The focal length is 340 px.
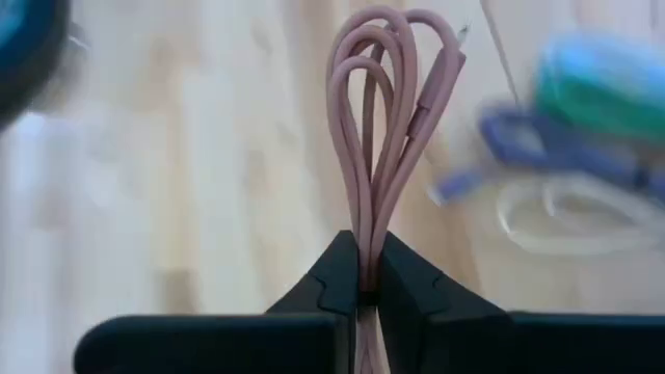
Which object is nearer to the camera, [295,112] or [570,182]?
[570,182]

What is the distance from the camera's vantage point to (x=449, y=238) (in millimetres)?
181

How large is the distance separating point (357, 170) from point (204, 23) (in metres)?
0.231

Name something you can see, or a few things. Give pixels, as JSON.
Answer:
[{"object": "pink USB cable", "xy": [390, 135]}]

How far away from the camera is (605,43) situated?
0.174 metres

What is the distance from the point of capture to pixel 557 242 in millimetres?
165

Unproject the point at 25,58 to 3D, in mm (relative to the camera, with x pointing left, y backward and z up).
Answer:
(264, -285, 112)

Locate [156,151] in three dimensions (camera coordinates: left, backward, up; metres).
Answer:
(0.132, -0.248, 0.029)

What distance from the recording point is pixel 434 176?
7.42 inches

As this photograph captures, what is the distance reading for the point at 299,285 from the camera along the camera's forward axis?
2.75 inches

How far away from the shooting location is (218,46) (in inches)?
9.75

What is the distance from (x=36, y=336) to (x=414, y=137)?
0.320m

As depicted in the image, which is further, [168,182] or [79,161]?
[79,161]

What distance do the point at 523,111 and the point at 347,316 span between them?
0.168 metres

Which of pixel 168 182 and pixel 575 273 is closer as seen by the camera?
pixel 575 273

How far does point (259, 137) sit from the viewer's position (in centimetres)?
22.5

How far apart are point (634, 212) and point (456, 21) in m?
0.137

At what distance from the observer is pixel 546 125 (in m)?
0.164
